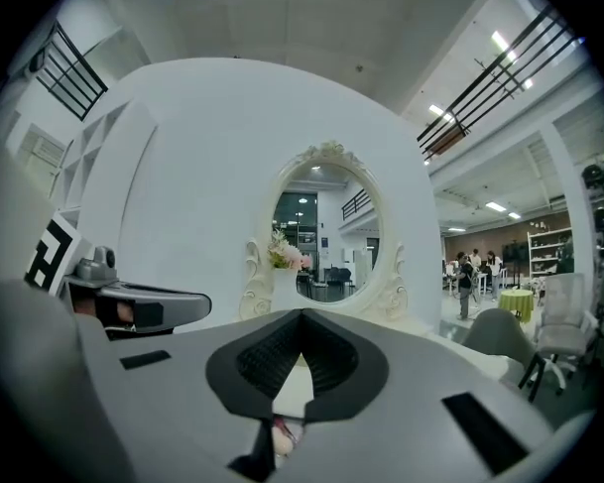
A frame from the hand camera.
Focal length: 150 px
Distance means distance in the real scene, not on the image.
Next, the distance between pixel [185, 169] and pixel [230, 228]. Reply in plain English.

About 35.6cm apart.

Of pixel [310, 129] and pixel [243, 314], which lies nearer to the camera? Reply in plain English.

I'd say pixel [243, 314].

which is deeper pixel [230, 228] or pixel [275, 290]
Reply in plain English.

Pixel [230, 228] is further.

